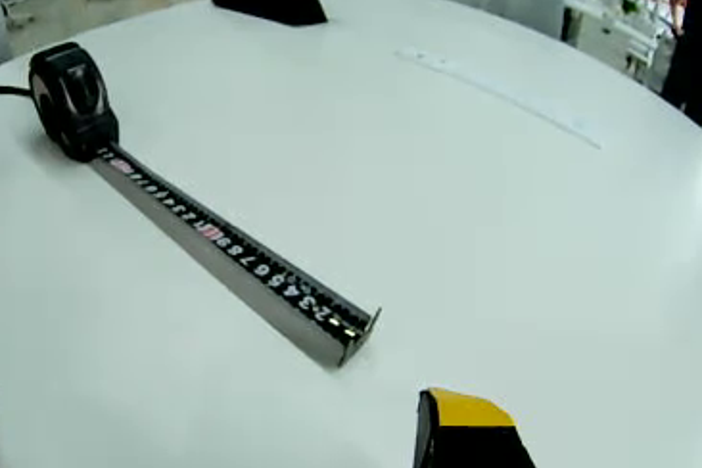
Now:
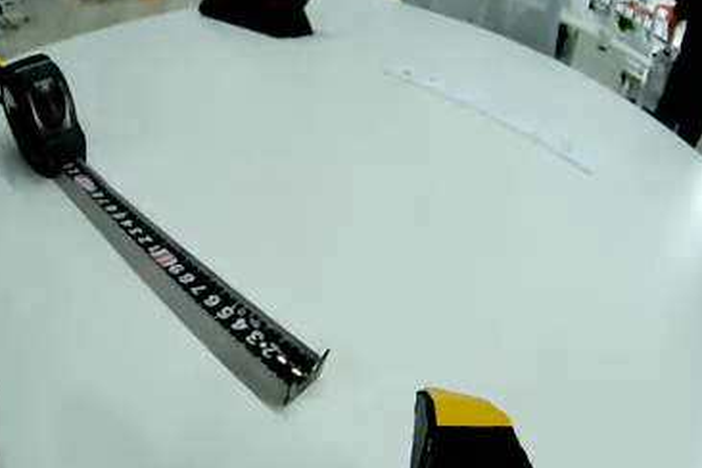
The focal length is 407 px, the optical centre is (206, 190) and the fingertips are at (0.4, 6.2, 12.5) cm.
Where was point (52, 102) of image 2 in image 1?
[86, 88]
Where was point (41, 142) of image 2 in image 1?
[75, 128]
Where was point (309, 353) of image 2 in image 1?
[361, 314]
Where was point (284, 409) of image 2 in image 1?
[339, 369]
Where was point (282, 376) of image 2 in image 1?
[337, 337]
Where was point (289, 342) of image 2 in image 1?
[341, 305]
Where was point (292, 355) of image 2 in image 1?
[344, 317]
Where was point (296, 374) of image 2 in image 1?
[349, 335]
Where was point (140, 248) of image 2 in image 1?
[186, 224]
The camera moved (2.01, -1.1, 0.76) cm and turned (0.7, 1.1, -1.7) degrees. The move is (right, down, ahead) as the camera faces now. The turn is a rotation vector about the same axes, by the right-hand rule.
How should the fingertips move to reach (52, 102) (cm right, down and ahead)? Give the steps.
In image 1: (86, 88)
Lens distortion: too large to triangulate
Estimated depth: about 28.5 cm
Right of the camera: about -11.5 cm
Down from the camera: about -6.6 cm
From the fingertips = (right, down, depth) - fingertips = (-11.5, -6.6, 28.5) - (0.4, 6.2, 12.5) = (-11.9, -12.8, 16.0) cm
Between the fingers? no
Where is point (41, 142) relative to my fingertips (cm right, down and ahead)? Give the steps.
In image 1: (75, 128)
Lens distortion: too large to triangulate
Estimated depth: about 29.2 cm
Right of the camera: about -12.6 cm
Down from the camera: about -3.7 cm
From the fingertips = (right, down, depth) - fingertips = (-12.6, -3.7, 29.2) - (0.4, 6.2, 12.5) = (-13.0, -9.9, 16.7) cm
Between the fingers? no
